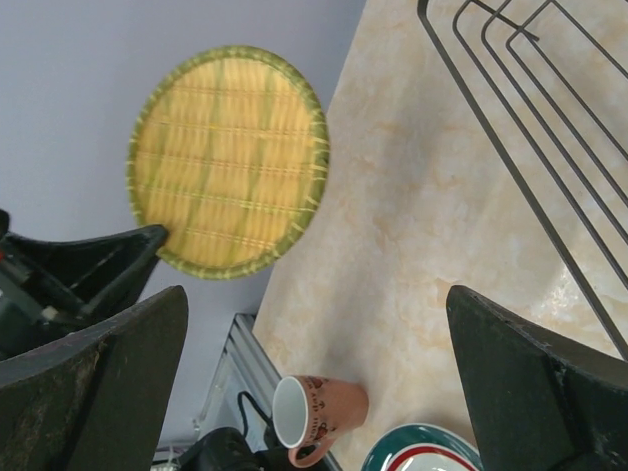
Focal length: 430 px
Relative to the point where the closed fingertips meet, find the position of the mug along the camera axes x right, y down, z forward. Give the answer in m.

(-0.007, 0.146, 0.276)

